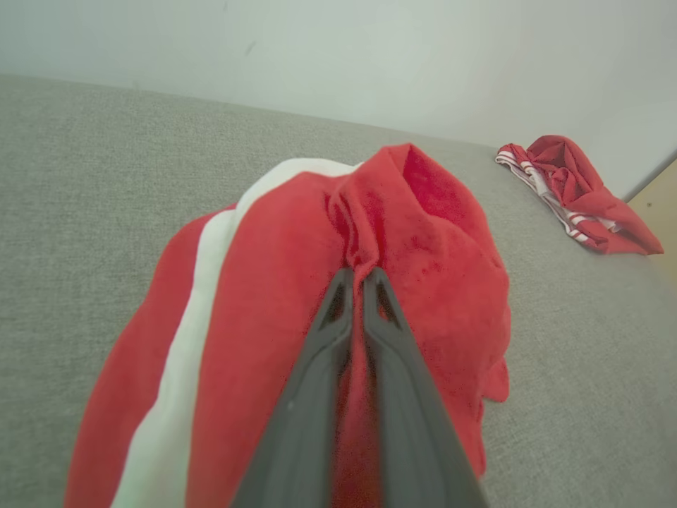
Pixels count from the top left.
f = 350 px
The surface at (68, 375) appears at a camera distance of 5.0 inches.
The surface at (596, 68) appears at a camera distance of 23.9 inches.
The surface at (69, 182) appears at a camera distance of 7.4 inches.
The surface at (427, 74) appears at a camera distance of 19.9 inches.
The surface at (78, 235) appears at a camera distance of 6.5 inches.
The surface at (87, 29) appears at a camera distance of 13.2 inches.
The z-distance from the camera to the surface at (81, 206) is 7.0 inches.
